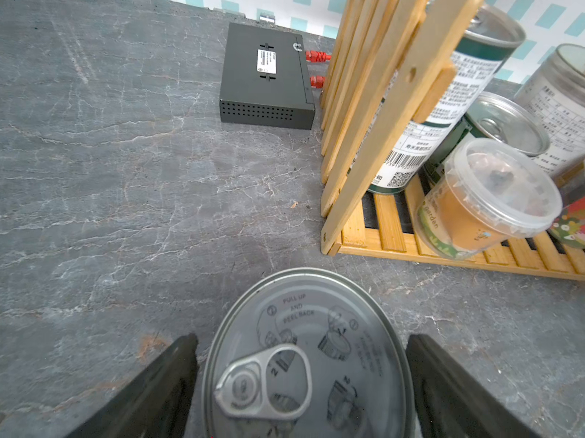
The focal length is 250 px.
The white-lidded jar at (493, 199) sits 6 inches from the camera.
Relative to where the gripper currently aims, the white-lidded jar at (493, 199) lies 4 inches to the right and 1 inch up.
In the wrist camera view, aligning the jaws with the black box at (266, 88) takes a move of 1 inch to the left and 3 inches up.
